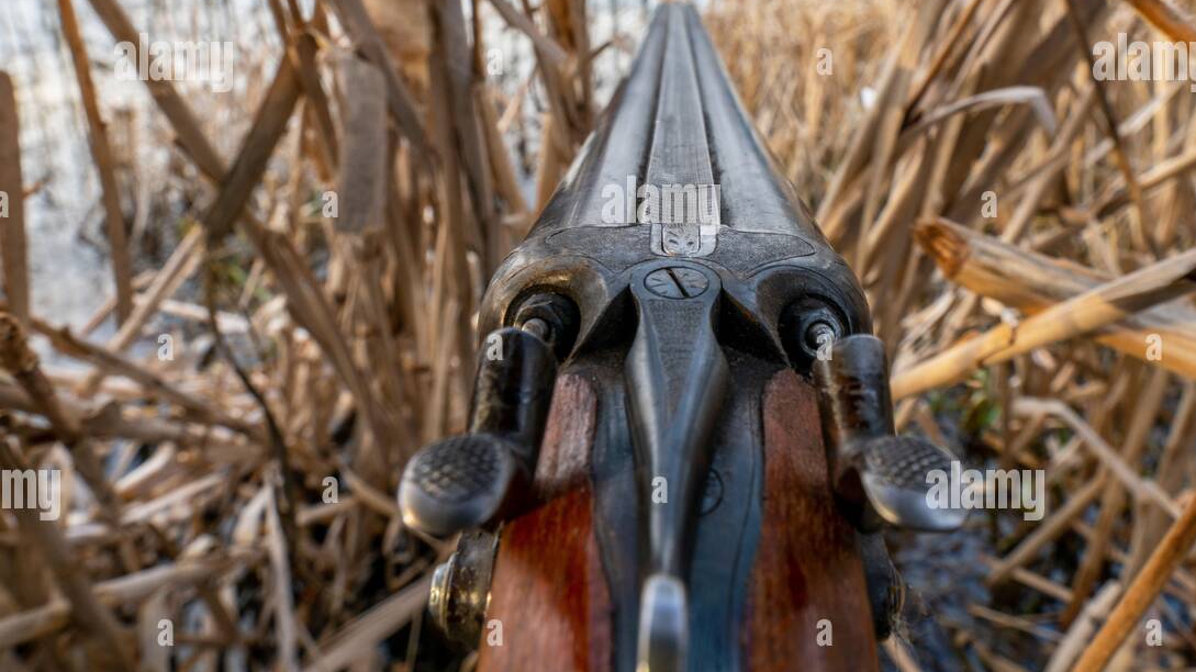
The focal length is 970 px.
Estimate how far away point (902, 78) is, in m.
0.396
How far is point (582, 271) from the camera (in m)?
0.169
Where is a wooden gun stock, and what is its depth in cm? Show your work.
Position in the image: (780, 582)
Edge pixels: (494, 573), (857, 557)
Size in pixels = √((857 − 494)² + (573 − 557)²) = 363 px
Actual size ≈ 5.1 cm
Distance from the camera = focal length × actual size ÷ size in pixels = 970 × 5.1 ÷ 363 = 13.6 cm
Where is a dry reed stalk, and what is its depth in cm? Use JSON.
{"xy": [3, 182], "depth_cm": 35.9}
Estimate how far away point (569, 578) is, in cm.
13.5
